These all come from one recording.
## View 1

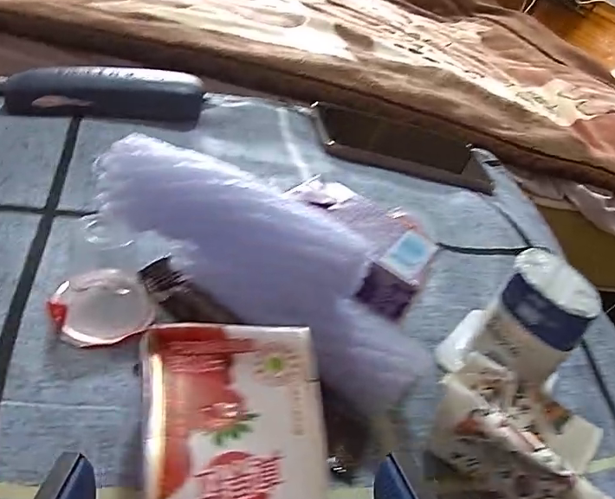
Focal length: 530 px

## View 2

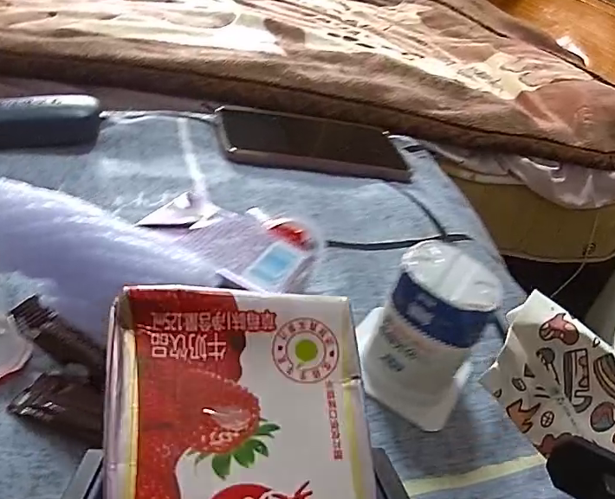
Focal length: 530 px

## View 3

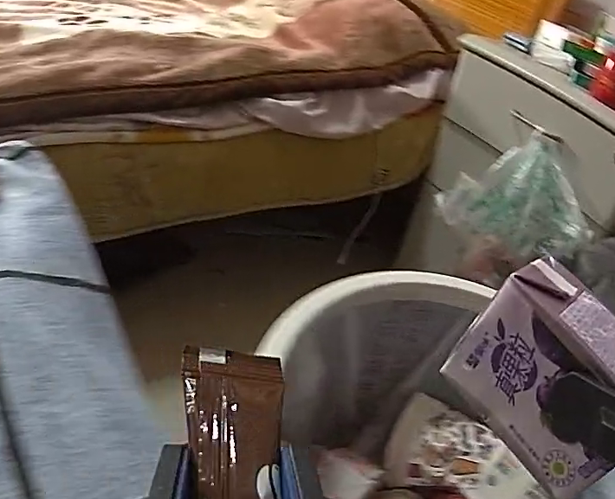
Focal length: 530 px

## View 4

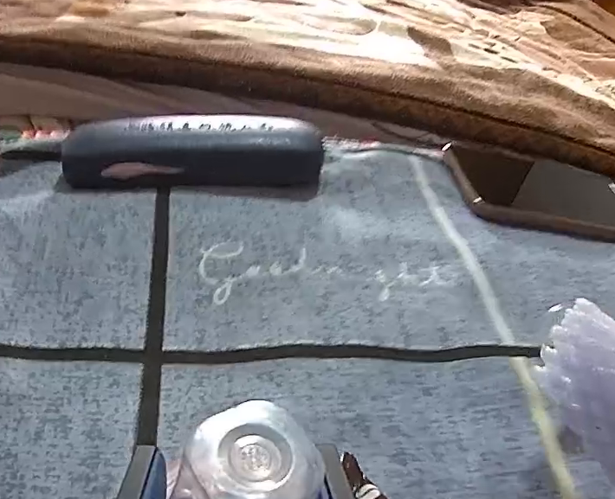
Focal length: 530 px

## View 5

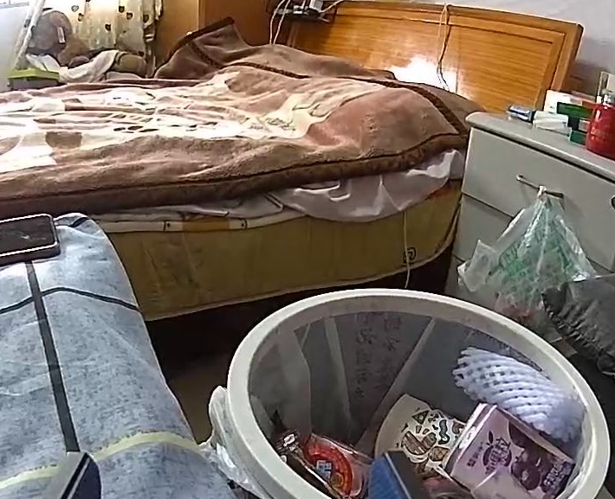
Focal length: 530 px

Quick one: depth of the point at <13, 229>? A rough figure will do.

46cm

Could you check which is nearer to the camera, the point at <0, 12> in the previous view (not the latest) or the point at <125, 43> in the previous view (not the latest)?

the point at <125, 43> in the previous view (not the latest)

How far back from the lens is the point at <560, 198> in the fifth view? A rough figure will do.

84cm

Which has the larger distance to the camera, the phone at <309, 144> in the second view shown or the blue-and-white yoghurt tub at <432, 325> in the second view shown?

the phone

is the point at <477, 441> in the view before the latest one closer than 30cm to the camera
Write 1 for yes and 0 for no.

1

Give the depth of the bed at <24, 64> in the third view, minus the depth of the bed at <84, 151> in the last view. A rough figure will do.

-28cm

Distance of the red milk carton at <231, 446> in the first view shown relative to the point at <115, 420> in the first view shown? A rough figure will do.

6cm

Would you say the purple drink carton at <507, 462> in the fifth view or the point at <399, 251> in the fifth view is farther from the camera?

the point at <399, 251> in the fifth view

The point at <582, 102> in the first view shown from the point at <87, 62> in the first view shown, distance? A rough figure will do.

114cm

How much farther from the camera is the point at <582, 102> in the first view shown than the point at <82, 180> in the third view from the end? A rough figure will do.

52cm

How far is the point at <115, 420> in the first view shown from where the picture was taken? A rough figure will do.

17cm

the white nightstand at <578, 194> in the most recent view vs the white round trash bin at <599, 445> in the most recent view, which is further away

the white nightstand

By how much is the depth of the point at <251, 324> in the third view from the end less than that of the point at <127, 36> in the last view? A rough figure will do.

162cm

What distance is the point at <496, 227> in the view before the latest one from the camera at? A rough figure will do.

31cm

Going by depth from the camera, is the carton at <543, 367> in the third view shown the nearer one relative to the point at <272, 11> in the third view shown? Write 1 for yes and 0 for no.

1

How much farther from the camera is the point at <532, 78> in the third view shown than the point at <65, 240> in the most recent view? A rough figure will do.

32cm

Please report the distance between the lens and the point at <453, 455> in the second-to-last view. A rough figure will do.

18cm

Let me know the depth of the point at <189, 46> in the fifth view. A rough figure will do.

211cm

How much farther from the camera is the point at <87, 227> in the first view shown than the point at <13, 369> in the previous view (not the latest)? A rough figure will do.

8cm

